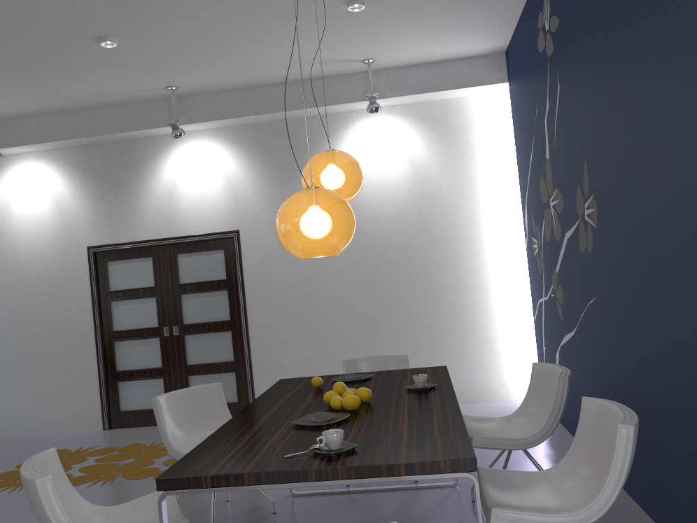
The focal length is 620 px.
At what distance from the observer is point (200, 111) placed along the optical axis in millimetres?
6525

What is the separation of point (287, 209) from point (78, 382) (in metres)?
5.34

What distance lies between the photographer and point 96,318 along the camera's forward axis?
6.92 metres

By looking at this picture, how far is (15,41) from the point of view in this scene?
4.80m

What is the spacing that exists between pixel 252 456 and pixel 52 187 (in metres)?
5.74

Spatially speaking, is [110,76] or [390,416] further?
[110,76]

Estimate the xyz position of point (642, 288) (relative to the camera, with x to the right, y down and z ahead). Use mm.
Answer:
(1452, 131, 3071)

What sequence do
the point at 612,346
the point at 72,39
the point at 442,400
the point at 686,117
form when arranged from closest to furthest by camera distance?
the point at 686,117, the point at 442,400, the point at 612,346, the point at 72,39

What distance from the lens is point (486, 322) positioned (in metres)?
6.47

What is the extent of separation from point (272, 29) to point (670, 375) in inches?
153

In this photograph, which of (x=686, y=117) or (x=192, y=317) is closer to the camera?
(x=686, y=117)

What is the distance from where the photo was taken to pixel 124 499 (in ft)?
14.6

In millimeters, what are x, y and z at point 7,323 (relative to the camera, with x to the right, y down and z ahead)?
(-3886, 702, 7047)

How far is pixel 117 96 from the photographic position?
633 cm

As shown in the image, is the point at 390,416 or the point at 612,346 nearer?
the point at 390,416

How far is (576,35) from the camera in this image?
3750mm

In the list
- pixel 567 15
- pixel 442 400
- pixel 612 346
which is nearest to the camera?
pixel 442 400

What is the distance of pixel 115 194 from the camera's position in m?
6.93

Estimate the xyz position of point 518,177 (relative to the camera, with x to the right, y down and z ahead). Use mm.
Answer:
(1763, -872, 6457)

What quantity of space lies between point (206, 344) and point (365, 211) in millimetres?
2281

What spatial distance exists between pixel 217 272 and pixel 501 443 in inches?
168

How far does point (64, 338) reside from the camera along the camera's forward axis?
6.97 m

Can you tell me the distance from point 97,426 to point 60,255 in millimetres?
1961
